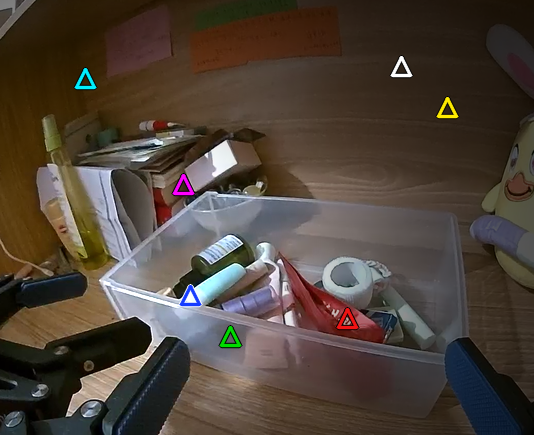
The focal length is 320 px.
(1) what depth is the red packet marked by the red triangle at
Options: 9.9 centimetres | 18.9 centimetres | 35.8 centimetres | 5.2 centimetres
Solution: 18.9 centimetres
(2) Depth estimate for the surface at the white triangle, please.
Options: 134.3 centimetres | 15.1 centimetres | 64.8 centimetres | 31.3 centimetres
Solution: 31.3 centimetres
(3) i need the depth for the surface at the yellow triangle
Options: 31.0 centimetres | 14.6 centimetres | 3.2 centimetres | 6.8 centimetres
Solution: 31.0 centimetres
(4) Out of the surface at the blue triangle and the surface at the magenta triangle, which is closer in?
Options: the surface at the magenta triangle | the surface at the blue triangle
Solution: the surface at the blue triangle
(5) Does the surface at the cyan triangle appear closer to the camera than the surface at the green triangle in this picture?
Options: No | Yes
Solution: No
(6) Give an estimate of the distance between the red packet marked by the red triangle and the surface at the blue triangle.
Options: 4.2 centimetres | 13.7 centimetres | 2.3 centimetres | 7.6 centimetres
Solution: 13.7 centimetres
